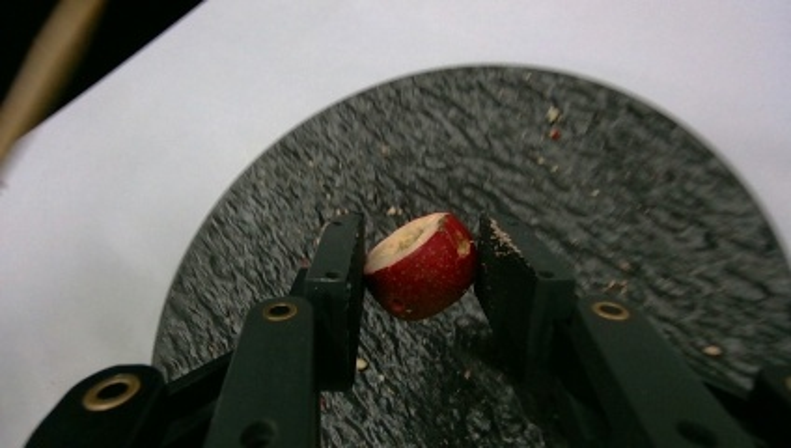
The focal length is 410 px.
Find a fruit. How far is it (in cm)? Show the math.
Position in the image: (418, 271)
Edge pixels: (377, 298), (470, 236)
Span in the image = sqrt((470 - 377)^2 + (298 - 236)^2) = 112 px
Actual span ≈ 2.7 cm
Distance from the camera = focal length * actual span / span in the image = 410 * 2.7 / 112 = 9.9 cm
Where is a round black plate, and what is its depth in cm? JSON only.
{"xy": [441, 142], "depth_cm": 18.0}
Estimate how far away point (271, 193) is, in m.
0.192
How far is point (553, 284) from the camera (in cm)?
7.1
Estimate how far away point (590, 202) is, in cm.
14.0
